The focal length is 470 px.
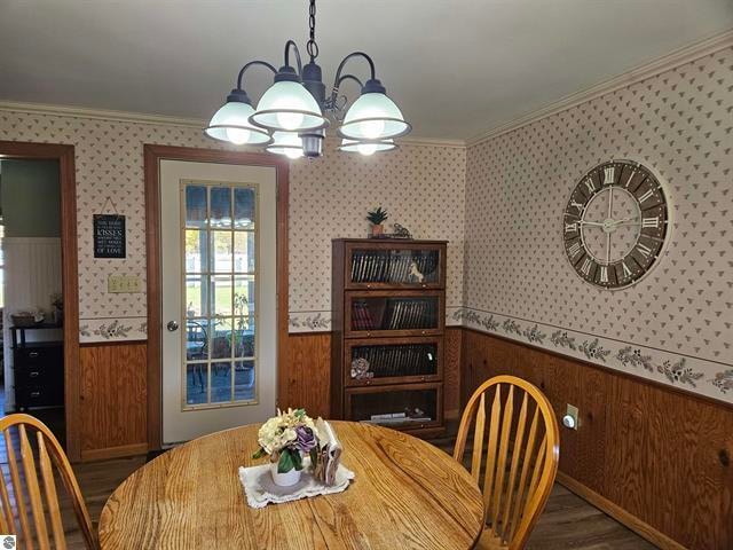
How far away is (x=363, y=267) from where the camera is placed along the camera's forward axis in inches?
136

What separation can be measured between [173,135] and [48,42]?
1.17 meters

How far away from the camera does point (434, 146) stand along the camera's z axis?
3898 millimetres

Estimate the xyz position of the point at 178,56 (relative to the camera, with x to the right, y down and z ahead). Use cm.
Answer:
(-90, -105, 226)

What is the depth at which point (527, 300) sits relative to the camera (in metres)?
3.21

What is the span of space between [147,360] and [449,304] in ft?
7.77

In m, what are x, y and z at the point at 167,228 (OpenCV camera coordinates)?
(-1.38, -0.32, 3.28)

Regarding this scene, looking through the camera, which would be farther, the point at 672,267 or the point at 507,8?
the point at 672,267

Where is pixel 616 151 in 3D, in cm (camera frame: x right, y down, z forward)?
(133, -66, 252)

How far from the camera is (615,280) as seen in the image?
2.51 metres

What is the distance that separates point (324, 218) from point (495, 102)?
147 centimetres

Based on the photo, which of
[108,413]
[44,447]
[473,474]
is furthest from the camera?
[108,413]

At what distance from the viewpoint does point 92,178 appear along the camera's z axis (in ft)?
10.3

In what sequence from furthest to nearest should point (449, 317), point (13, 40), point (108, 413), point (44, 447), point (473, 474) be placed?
point (449, 317)
point (108, 413)
point (13, 40)
point (473, 474)
point (44, 447)

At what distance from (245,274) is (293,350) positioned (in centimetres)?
68

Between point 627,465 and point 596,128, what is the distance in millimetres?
1830

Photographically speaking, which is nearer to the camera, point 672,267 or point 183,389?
point 672,267

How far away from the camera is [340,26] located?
6.40 feet

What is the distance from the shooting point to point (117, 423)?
3254 millimetres

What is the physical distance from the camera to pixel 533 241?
10.4 feet

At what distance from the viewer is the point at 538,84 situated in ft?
8.64

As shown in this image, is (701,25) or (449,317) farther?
(449,317)

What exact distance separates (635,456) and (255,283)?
2.60m
